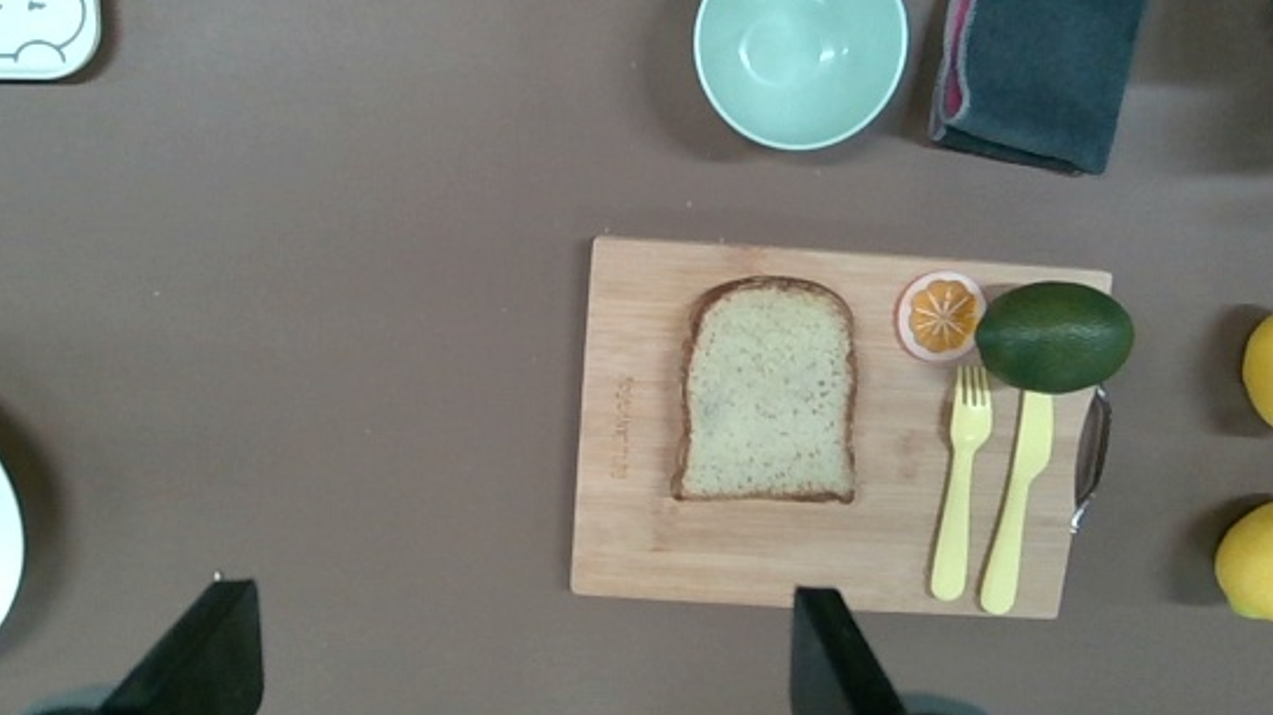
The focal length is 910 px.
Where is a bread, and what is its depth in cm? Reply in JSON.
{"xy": [767, 363], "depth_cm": 57.4}
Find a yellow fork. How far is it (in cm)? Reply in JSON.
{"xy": [970, 393], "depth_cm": 57.2}
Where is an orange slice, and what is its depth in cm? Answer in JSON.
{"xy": [940, 311], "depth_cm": 56.6}
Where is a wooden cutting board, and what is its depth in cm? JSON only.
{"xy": [643, 543], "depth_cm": 59.7}
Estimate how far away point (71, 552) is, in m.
0.610
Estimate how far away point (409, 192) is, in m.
0.574
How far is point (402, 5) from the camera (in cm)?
55.7
